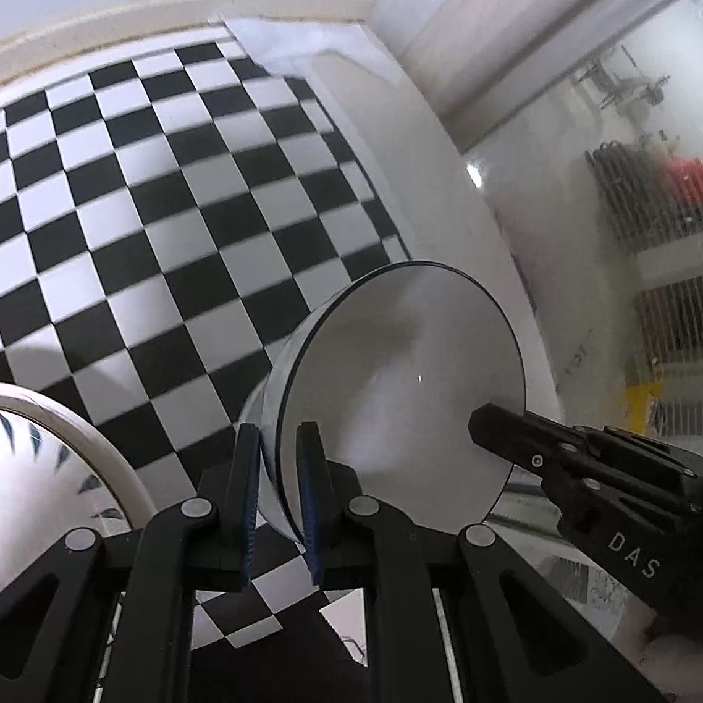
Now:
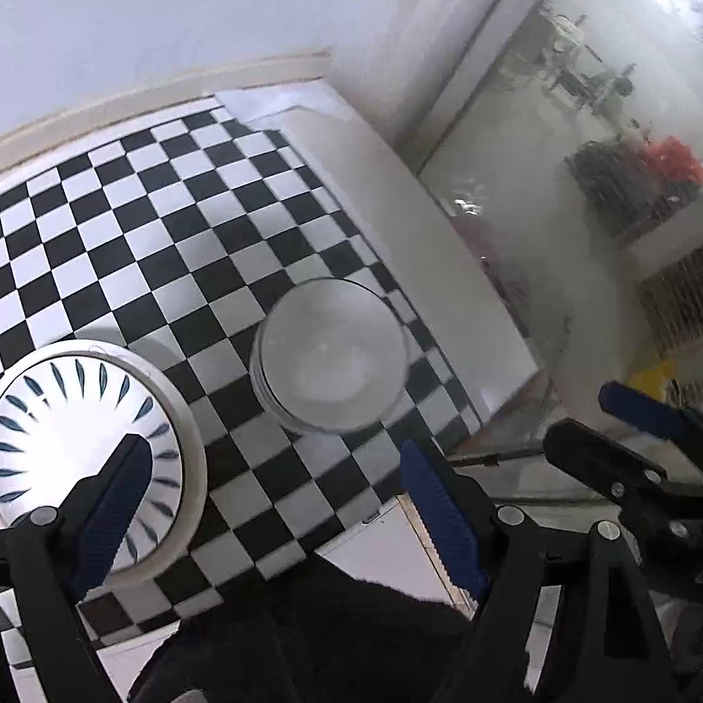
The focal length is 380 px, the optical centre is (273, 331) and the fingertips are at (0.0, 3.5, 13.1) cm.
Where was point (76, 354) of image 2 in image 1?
[0, 407]
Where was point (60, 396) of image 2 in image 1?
out of view
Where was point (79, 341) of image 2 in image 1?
[7, 383]
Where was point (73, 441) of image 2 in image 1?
[11, 502]
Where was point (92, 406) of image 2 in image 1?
[27, 466]
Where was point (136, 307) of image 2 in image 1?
[85, 321]
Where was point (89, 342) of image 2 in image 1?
[17, 387]
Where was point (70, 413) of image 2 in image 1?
[1, 471]
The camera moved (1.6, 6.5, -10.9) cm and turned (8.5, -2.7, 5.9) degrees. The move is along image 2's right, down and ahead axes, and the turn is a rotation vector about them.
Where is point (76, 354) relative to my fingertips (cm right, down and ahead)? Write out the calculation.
Same point in image 1: (0, 407)
Lens distortion: too large to triangulate
Depth by eye ≈ 29.5 cm
Right of the camera ≈ -16.9 cm
Down from the camera ≈ 2.0 cm
Offset = (right, down, depth) - fingertips = (-16.9, 2.0, 29.5) - (0.0, 3.5, 13.1) = (-16.9, -1.5, 16.4) cm
Between the fingers? no
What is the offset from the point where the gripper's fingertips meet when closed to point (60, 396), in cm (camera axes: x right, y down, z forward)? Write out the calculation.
Same point in image 1: out of view, so can't triangulate
Depth by eye ≈ 30.4 cm
Right of the camera ≈ -19.4 cm
Down from the camera ≈ 5.9 cm
Offset = (right, down, depth) - fingertips = (-19.4, 5.9, 30.4) - (0.0, 3.5, 13.1) = (-19.4, 2.4, 17.3) cm
Between the fingers? no
